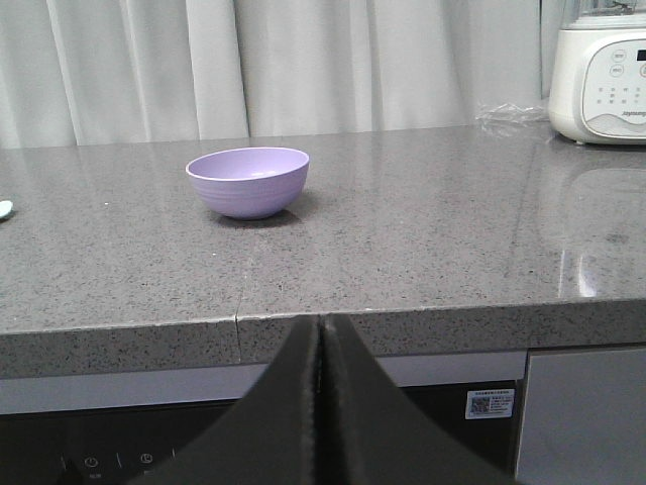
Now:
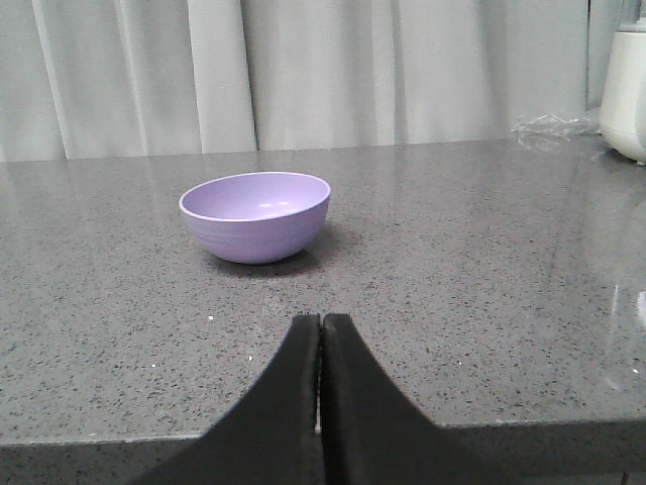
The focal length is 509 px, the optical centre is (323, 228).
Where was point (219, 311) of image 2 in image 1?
[220, 250]
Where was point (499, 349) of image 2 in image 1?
[432, 268]
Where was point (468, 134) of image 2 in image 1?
[437, 122]
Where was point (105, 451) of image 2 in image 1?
[140, 333]
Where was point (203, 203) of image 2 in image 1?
[205, 169]
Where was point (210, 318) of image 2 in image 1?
[213, 254]
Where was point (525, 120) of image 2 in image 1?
[487, 109]
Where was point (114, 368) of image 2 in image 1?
[142, 285]
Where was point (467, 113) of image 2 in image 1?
[436, 103]
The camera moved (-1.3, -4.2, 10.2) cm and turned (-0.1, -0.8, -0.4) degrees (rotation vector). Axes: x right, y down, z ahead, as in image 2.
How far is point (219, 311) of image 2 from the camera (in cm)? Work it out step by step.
In image 1: (220, 250)
Lens distortion: small
Without the rotation = (220, 250) rotated by (0.1, 0.8, 0.4) degrees = (227, 248)
Parallax in y = 248 − 311 = -63 px
Pixels from centre = 248 − 228 = 20 px
Depth = (focal length × move down − pixels from centre × move ahead) / parallax = (509 × (-4.2) − 20 × 10.2) / (-63) = (-2137.8 − 204) / (-63) = -2341.8 / (-63) = 37.2 cm
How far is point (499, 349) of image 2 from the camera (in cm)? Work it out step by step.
In image 1: (432, 268)
Lens distortion: small
Without the rotation = (432, 268) rotated by (0.1, 0.8, 0.4) degrees = (439, 268)
Parallax in y = 268 − 349 = -81 px
Pixels from centre = 268 − 228 = 40 px
Depth = (focal length × move down − pixels from centre × move ahead) / parallax = (509 × (-4.2) − 40 × 10.2) / (-81) = (-2137.8 − 408) / (-81) = -2545.8 / (-81) = 31.4 cm
